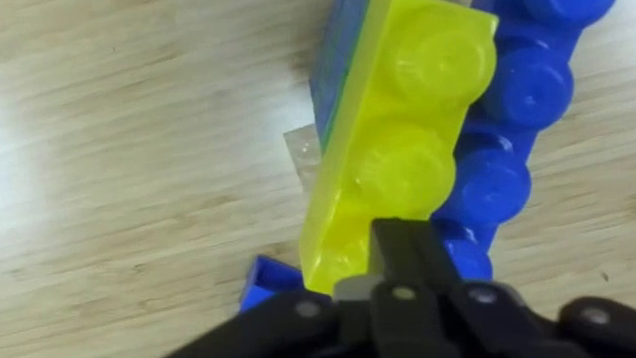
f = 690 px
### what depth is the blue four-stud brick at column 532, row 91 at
0.207 m, roughly.

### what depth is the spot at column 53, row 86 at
0.366 m, roughly.

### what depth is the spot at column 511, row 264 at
0.408 m, roughly.

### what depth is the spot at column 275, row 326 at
0.114 m, roughly.

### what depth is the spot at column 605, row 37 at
0.366 m, roughly.

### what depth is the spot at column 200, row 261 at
0.403 m, roughly.

